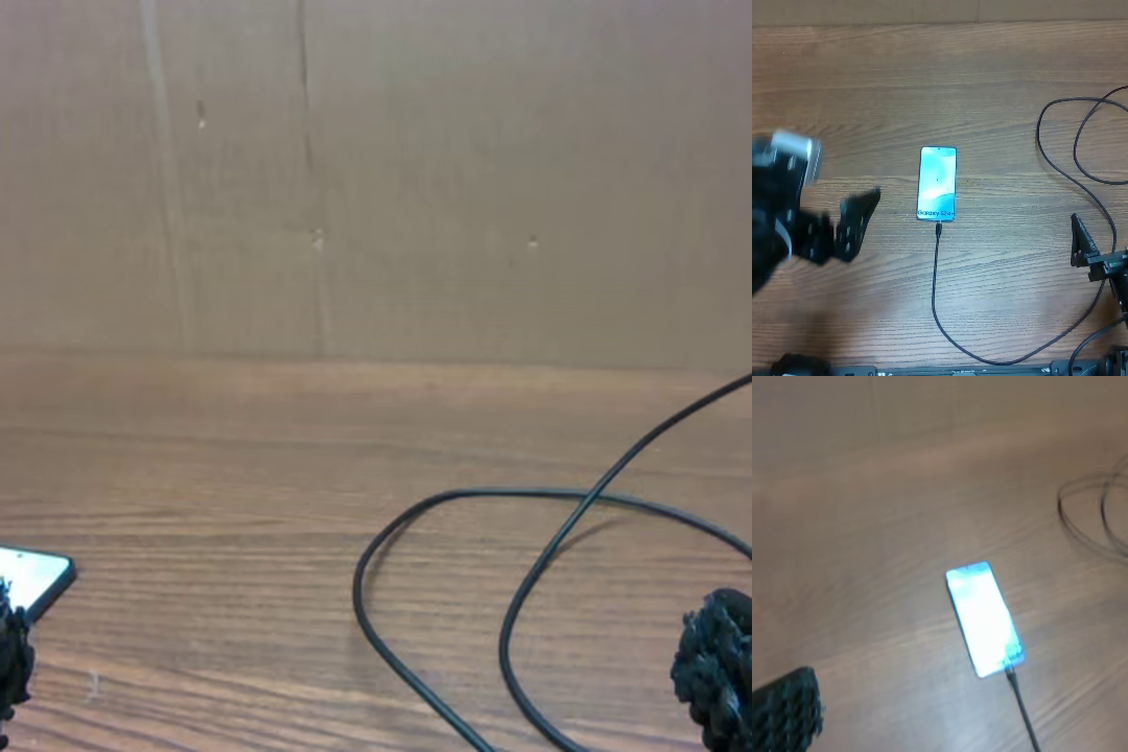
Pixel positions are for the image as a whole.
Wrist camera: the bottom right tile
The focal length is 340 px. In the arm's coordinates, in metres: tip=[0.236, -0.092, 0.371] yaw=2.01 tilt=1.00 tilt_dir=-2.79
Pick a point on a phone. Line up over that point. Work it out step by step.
Phone: at (983, 618)
Spot straight below the gripper: (938, 748)
Error right in the image ≈ 0.055 m
Error up in the image ≈ 0.171 m
Image right, in the arm's axes = (cos(yaw), sin(yaw)) = (cos(2.01), sin(2.01)) = (-0.425, 0.905)
Image up, in the arm's axes = (-sin(yaw), cos(yaw)) = (-0.905, -0.425)
Move = error right * image right + error up * image up = 0.055 * (-0.425, 0.905) + 0.171 * (-0.905, -0.425) = (-0.178, -0.023) m
Goal = tip + move = (0.236, -0.092) + (-0.178, -0.023) = (0.058, -0.115) m
Distance to move = sqrt((-0.178)^2 + (-0.023)^2) = 0.179 m
Already lined up (within 0.02 m)? 0.179 >= 0.02, so no
